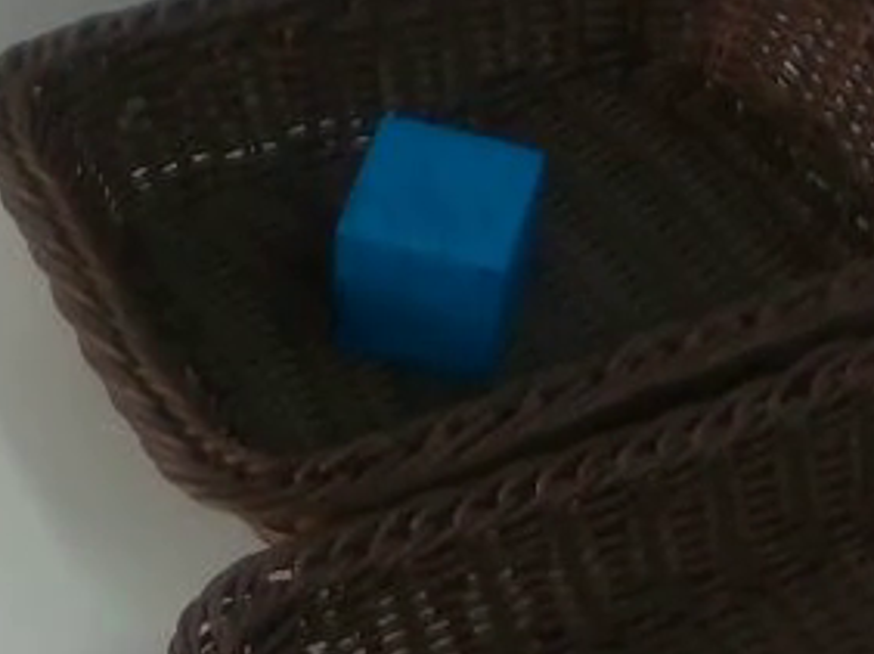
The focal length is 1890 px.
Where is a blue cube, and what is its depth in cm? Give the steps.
Location: (435, 240)
Endpoints: (401, 365), (460, 130)
Apparent span = √((460 - 401)² + (365 - 130)²) = 242 px
Actual span ≈ 7.0 cm
Depth = focal length · actual span / apparent span = 1890 · 7.0 / 242 = 54.7 cm
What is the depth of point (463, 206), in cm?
53.4
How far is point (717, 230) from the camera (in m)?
0.61
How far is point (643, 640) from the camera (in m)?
0.52
